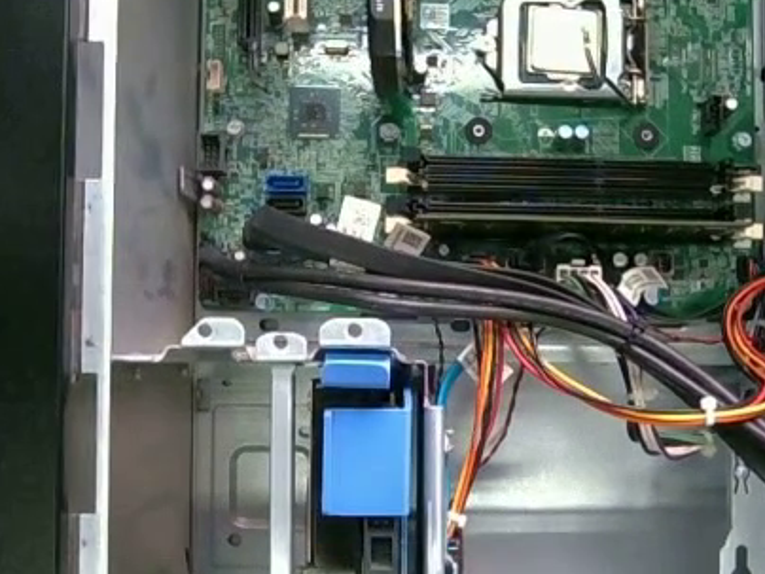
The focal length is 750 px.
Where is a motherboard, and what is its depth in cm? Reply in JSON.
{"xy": [498, 71], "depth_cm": 32.5}
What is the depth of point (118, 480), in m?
0.238
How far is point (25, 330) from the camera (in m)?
0.162
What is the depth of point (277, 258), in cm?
31.4
